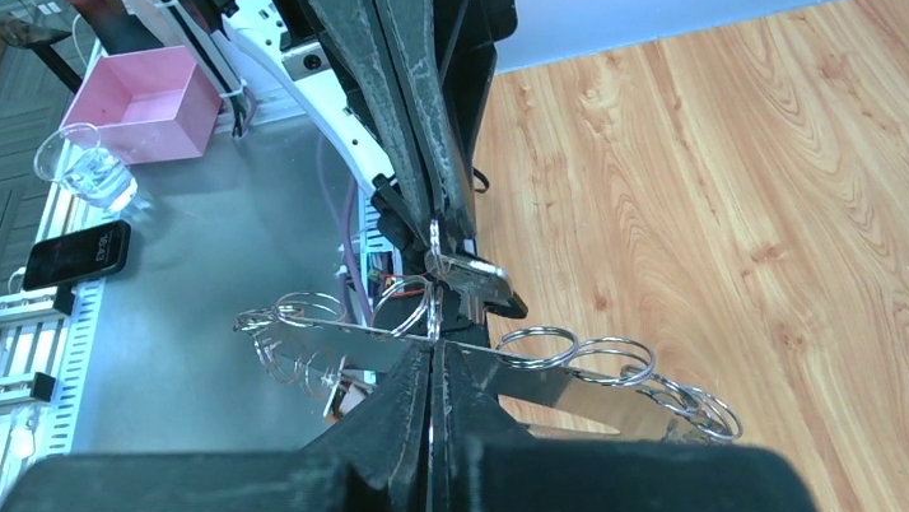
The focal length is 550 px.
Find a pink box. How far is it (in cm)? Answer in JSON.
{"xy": [149, 99], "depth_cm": 82.1}
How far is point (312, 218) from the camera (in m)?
0.67
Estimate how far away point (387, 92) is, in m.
0.12
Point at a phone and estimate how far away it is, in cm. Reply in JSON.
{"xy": [78, 256], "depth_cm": 69.7}
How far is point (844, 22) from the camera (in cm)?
64.2
